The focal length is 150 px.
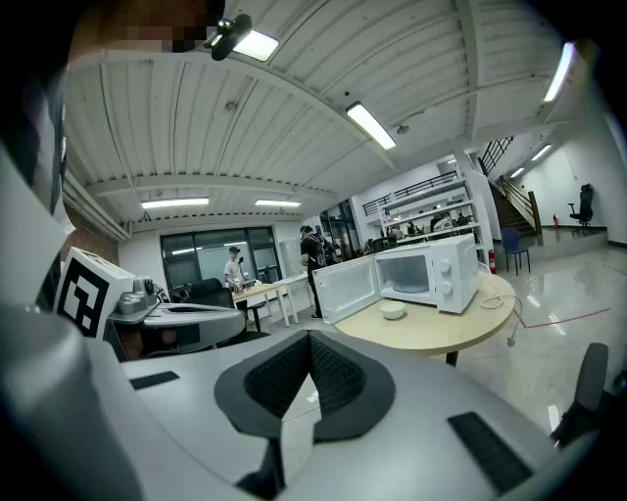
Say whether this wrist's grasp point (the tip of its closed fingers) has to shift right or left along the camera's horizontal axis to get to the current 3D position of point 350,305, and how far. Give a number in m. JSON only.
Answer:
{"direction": "right", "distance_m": 0.192}

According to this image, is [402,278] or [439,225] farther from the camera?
[439,225]

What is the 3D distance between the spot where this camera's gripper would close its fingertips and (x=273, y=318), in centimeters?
325.3

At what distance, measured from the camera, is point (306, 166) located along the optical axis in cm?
272.6

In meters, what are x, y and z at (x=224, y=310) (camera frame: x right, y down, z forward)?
(-0.100, 0.062, 0.152)

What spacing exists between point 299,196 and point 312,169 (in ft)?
3.686

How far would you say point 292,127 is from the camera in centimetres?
167.0

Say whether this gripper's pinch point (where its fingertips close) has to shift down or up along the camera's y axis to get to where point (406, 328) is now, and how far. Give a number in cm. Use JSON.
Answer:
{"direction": "down", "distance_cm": 20.0}

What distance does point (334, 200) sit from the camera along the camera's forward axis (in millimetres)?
4426

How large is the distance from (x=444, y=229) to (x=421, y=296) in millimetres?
2936

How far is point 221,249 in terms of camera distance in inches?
161.34

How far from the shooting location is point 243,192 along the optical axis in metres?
3.057

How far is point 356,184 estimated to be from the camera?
3.921 metres

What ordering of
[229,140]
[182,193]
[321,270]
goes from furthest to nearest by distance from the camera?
[182,193] > [229,140] > [321,270]

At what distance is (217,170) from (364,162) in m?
3.009

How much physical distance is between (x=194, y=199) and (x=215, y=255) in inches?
89.67

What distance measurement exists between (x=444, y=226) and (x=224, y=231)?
5709 mm

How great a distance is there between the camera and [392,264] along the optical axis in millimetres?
828

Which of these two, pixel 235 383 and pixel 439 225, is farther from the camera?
pixel 439 225

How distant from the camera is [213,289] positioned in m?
1.442

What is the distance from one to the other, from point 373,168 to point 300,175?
6.108 feet

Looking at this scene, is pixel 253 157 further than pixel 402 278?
Yes

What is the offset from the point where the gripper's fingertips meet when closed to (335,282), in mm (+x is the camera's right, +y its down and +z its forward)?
(115, 61, 550)

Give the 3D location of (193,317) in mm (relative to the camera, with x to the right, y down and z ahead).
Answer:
(-112, 57, 113)

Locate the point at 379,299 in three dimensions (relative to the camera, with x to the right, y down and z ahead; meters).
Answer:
(0.376, 0.237, 0.760)

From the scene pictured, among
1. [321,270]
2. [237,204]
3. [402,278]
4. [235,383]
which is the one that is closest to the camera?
[235,383]

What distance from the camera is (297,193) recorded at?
3472 mm
